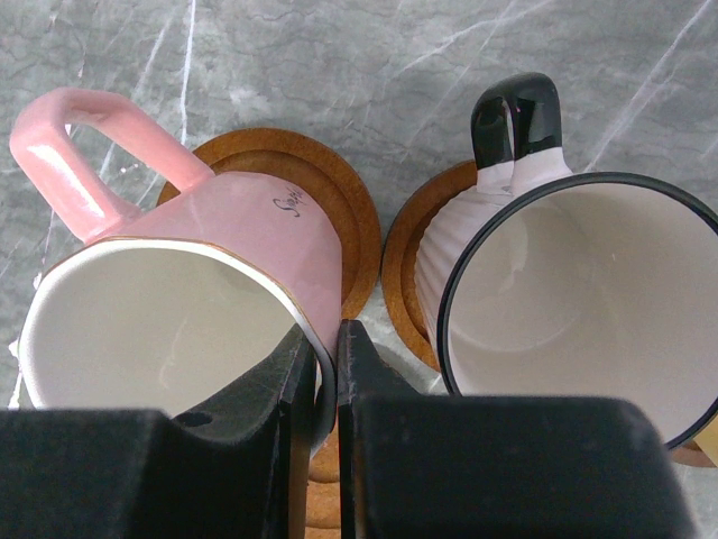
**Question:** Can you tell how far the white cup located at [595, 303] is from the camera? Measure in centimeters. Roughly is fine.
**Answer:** 22 cm from the camera.

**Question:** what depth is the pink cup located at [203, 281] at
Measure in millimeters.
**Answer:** Close to 184 mm.

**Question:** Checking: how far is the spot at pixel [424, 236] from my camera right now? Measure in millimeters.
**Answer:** Depth: 218 mm.

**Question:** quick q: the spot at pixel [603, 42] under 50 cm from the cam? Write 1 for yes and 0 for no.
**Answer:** 1

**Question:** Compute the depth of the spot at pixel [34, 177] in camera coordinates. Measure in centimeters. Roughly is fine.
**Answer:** Roughly 12 cm from the viewpoint.

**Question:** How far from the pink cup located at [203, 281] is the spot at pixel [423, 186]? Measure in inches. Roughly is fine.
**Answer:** Straight line: 4 in.

